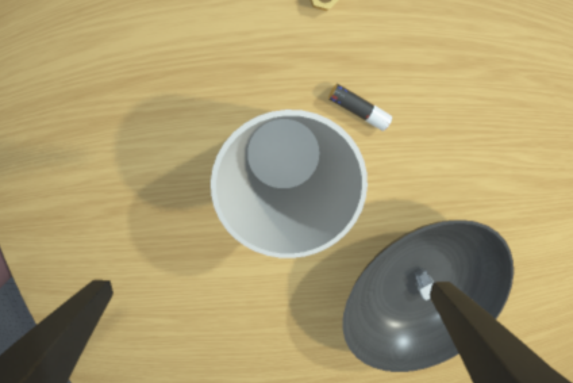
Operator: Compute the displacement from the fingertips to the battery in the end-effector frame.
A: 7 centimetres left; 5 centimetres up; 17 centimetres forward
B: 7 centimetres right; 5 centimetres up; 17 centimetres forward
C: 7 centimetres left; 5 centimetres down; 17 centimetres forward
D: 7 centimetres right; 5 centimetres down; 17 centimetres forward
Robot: B
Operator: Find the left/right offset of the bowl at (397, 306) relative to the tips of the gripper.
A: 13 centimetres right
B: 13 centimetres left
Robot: A
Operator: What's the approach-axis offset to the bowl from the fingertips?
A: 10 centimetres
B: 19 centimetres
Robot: B
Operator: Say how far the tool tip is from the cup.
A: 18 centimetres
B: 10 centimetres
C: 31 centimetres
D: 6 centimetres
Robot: A
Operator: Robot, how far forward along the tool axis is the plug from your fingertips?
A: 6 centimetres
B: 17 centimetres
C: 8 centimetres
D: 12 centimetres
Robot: B
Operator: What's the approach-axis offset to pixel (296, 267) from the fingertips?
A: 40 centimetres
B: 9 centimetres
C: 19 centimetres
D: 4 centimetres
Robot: C
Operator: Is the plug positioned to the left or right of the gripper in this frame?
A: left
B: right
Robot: B
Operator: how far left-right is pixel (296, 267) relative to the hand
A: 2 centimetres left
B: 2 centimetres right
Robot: B
